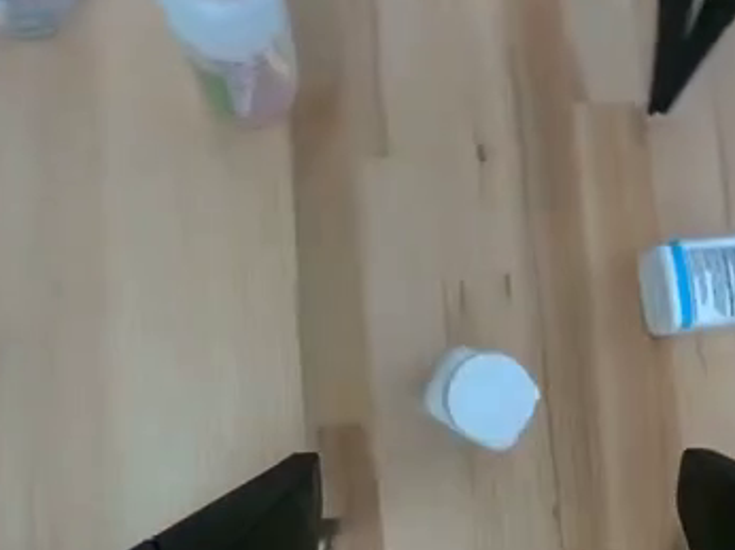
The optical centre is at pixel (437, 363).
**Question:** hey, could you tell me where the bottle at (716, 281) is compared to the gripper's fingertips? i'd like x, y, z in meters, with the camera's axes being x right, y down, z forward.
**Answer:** 0.139, -0.064, 0.258

